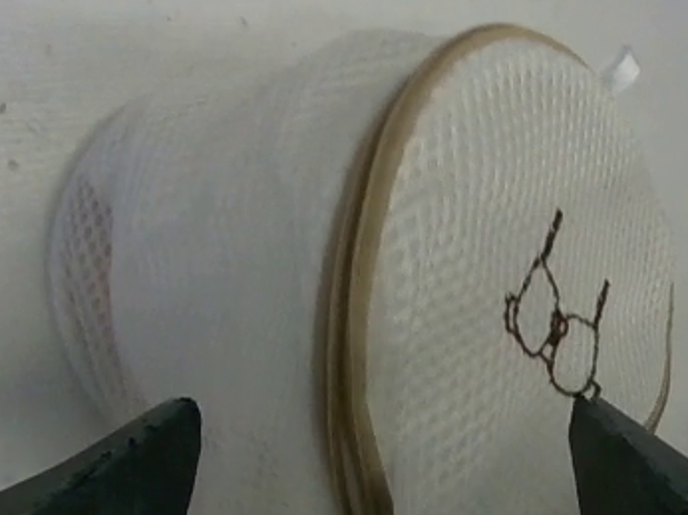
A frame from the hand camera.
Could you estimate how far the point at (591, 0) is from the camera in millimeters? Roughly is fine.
469 mm
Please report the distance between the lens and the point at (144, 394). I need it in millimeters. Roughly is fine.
226 mm
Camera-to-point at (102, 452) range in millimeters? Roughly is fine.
117 mm
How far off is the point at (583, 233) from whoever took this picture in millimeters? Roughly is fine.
200 mm
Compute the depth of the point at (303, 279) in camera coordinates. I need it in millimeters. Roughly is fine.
163 mm
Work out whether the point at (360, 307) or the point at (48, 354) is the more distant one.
The point at (48, 354)
